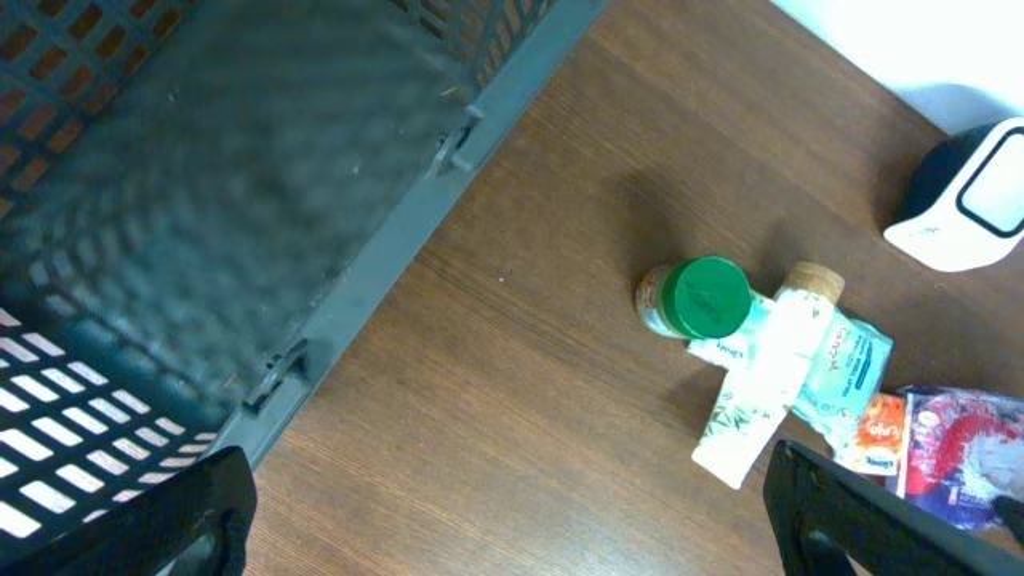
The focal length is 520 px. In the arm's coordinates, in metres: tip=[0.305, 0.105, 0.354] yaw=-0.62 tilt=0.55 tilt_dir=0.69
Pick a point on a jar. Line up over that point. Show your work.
Jar: at (695, 298)
Spot straight below the gripper: (446, 356)
Offset right in the image ≈ 0.189 m
Offset up in the image ≈ 0.050 m
Image right, in the arm's axes = (cos(yaw), sin(yaw)) = (cos(-0.62), sin(-0.62)) = (0.814, -0.581)
Image up, in the arm's axes = (-sin(yaw), cos(yaw)) = (0.581, 0.814)
Move = offset right × image right + offset up × image up = 0.189 × (0.814, -0.581) + 0.050 × (0.581, 0.814) = (0.183, -0.069) m
Goal = tip + move = (0.305, 0.105) + (0.183, -0.069) = (0.488, 0.036) m
Length of the move = √(0.183² + (-0.069)²) = 0.196 m
Lined up already (within 0.02 m)? 0.196 ≥ 0.02, so no
